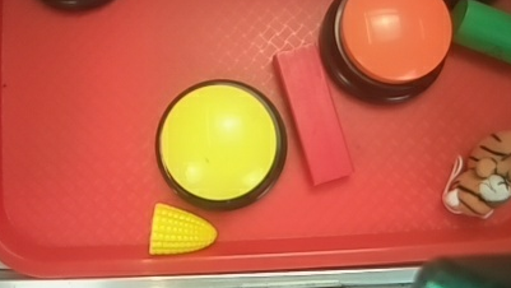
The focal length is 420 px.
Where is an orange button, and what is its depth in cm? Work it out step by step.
Location: (395, 28)
Opposite edges: (335, 28), (451, 28)
Apparent span = 451 - 335 = 116 px
Real span ≈ 7.5 cm
Distance from the camera = focal length * real span / apparent span = 420 * 7.5 / 116 = 27.2 cm
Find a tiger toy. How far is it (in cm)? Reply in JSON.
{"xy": [493, 172], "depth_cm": 26.7}
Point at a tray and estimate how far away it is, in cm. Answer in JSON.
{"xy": [64, 181], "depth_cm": 28.8}
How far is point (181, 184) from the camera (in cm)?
26.5
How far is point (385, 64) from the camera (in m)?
0.264
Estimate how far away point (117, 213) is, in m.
0.288
